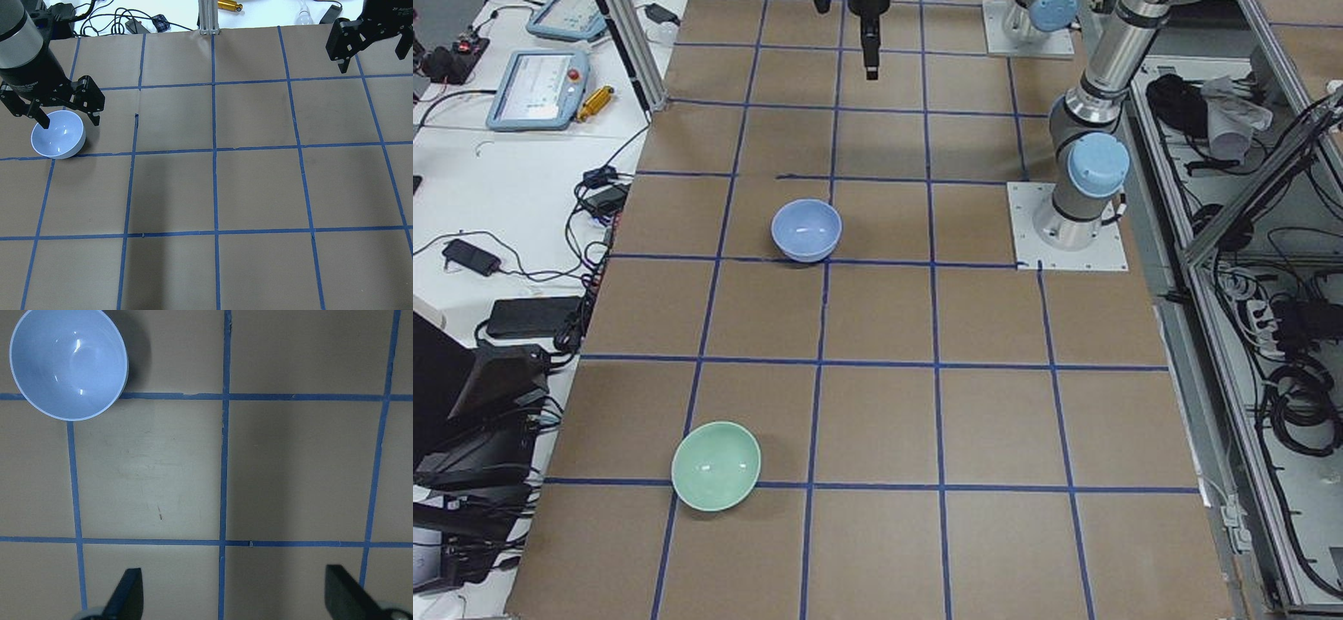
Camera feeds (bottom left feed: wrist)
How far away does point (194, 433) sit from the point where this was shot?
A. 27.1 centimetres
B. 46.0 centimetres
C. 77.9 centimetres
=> B
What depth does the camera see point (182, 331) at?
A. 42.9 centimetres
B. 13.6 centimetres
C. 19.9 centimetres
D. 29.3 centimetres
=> A
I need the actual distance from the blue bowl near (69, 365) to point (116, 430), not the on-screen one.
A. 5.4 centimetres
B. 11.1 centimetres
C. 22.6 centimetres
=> B
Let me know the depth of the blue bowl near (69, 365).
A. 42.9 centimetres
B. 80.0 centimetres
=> A
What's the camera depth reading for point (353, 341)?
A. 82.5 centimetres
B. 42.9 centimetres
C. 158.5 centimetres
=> B
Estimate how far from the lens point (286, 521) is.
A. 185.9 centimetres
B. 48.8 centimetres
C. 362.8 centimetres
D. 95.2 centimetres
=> B
